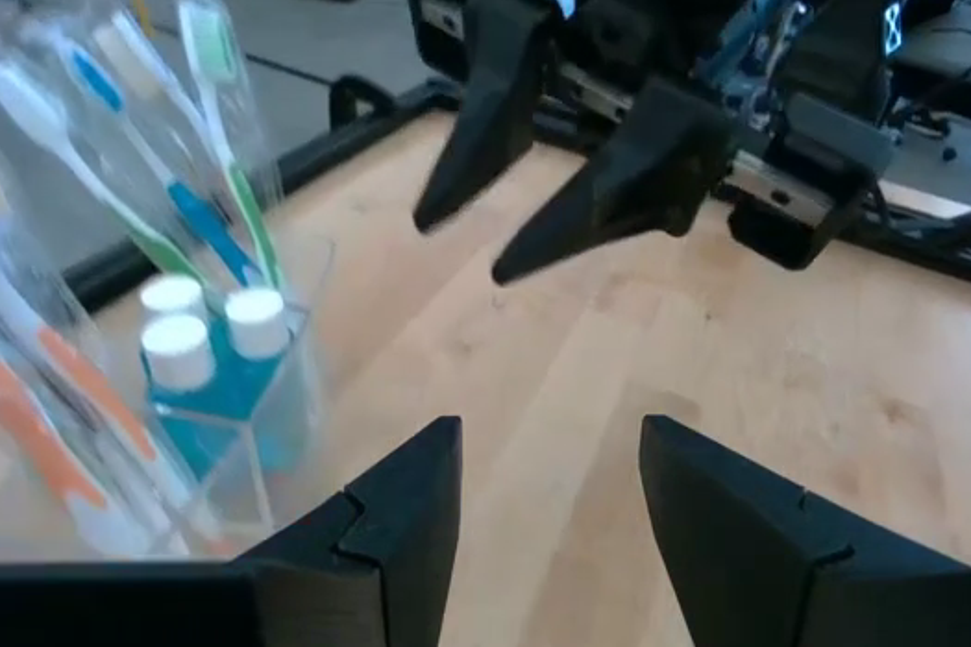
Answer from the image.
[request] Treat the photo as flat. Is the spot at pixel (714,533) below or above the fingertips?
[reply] below
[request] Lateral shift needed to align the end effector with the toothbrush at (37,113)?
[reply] 17.8 cm to the left
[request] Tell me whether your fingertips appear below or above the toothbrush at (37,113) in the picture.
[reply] below
